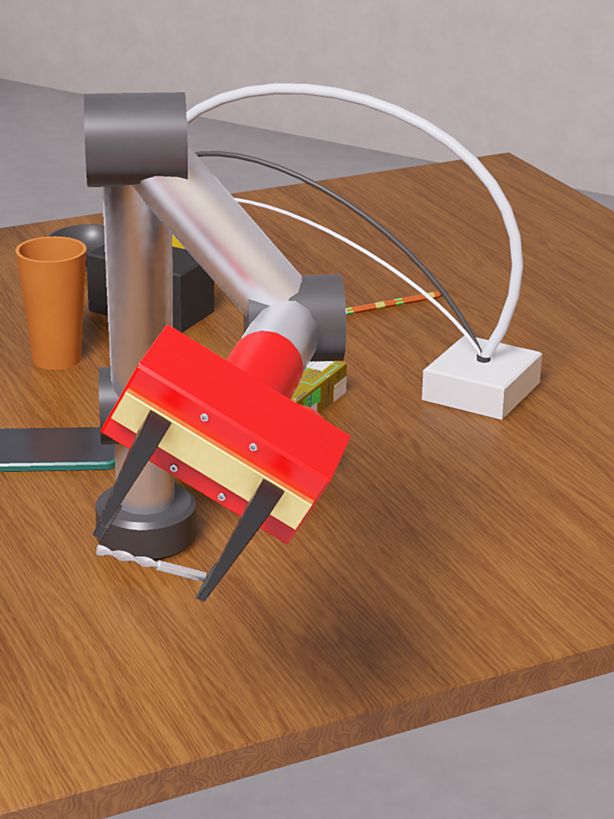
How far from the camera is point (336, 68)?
4807 millimetres

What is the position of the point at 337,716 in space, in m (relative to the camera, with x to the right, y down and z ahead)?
(0.021, 0.212, 1.265)

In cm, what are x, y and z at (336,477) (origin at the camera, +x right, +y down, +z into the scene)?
(2.5, 5.8, 157.4)

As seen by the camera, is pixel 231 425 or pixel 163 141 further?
pixel 163 141

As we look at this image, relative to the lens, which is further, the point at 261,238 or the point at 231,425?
the point at 261,238

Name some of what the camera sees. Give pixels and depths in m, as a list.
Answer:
- cup [53, 298]: 1.718 m

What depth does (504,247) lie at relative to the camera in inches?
81.17

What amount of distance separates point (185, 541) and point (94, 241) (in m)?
0.666

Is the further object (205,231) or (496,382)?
(496,382)

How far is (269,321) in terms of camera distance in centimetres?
121.6

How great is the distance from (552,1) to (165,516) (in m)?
3.259

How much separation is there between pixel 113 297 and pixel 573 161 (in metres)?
3.402

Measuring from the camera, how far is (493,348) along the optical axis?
5.579 ft

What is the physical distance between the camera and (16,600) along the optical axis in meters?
1.392

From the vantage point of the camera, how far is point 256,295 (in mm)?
1240

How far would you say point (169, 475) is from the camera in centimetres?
143.8

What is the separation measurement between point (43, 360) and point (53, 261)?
0.352ft

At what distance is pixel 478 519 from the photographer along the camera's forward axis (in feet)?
4.960
